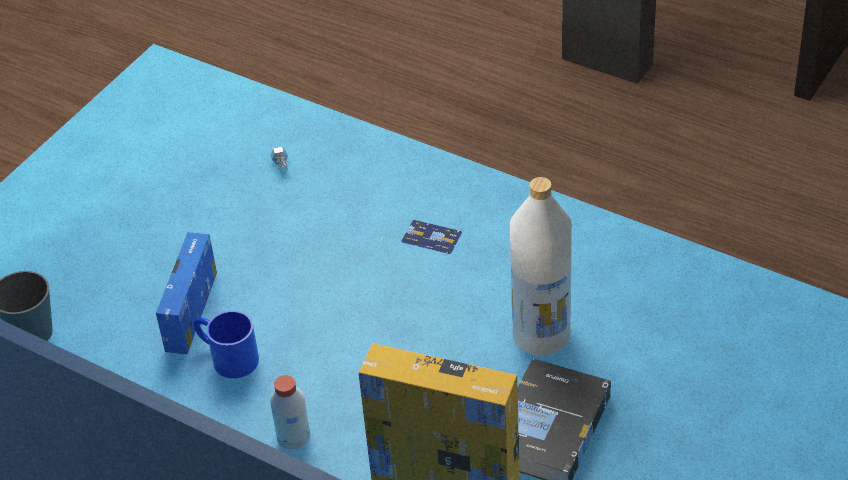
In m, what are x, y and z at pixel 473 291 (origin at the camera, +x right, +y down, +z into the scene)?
(0.077, 0.080, 2.677)

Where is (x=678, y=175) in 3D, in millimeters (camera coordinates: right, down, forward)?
(558, -141, 3759)

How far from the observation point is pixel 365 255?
2.745 m

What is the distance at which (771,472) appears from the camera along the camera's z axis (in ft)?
7.878

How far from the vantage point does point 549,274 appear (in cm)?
245.4

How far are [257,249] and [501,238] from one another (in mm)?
394

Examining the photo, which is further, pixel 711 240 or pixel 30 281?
pixel 711 240

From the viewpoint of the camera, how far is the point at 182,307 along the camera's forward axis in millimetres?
2568

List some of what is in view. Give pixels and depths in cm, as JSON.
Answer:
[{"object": "mug", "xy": [230, 343], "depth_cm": 261.8}, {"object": "cup", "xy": [26, 303], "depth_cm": 266.3}]

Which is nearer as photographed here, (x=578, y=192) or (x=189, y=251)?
(x=189, y=251)

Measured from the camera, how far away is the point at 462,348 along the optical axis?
2594 millimetres

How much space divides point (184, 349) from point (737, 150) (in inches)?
64.61

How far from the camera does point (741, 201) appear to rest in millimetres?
3691

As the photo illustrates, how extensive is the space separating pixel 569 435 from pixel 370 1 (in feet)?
6.768

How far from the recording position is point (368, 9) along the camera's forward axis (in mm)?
4240

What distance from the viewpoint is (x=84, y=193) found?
2884 mm

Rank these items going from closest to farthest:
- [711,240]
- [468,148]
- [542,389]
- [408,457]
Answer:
[408,457]
[542,389]
[711,240]
[468,148]

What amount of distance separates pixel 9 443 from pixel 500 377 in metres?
0.624
